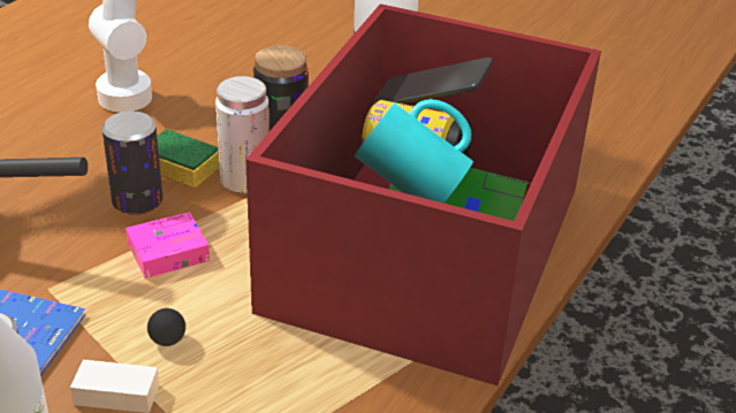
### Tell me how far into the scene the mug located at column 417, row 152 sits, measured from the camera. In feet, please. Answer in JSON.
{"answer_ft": 4.0}

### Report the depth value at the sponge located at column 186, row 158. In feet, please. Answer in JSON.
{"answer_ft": 4.8}

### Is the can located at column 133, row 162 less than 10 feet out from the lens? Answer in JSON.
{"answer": true}

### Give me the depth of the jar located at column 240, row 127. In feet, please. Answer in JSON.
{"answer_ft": 4.6}

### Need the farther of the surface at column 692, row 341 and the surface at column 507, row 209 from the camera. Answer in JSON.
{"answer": "surface at column 692, row 341"}

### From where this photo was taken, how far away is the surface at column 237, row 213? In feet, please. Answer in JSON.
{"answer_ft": 4.7}

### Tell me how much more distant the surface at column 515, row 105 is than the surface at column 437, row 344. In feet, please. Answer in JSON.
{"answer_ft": 0.8}

